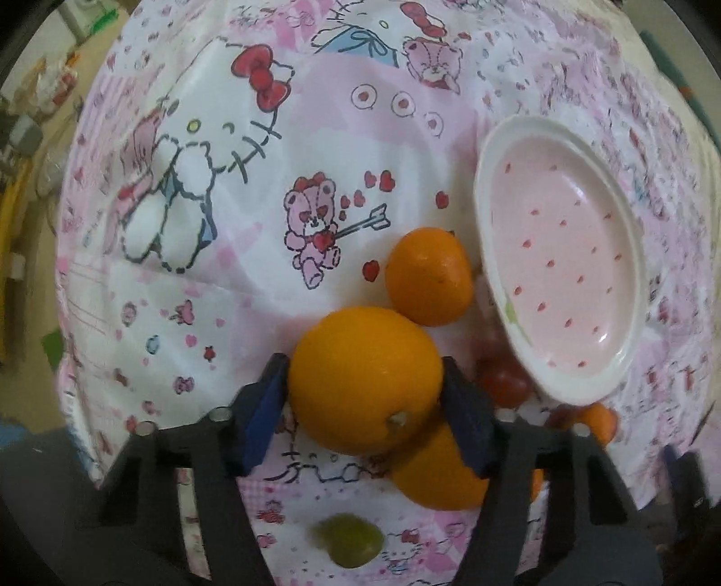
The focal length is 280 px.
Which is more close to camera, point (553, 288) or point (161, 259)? Pretty sure it's point (161, 259).
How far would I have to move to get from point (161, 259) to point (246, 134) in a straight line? Looks like 70 mm.
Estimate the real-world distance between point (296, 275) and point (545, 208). The distance is about 173 mm.
